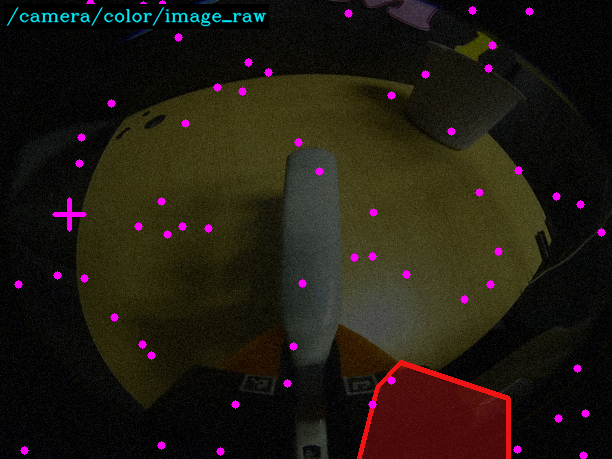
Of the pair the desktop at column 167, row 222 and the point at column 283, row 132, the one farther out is the point at column 283, row 132.
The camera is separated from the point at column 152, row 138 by twenty-five centimetres.
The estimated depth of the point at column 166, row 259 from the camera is nineteen centimetres.
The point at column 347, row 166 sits twenty-five centimetres from the camera.
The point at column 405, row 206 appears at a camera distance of twenty-four centimetres.
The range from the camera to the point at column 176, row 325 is sixteen centimetres.
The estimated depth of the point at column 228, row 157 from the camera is twenty-four centimetres.
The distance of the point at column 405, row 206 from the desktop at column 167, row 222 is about twenty-nine centimetres.
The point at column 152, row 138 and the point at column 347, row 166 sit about thirty-four centimetres from each other.
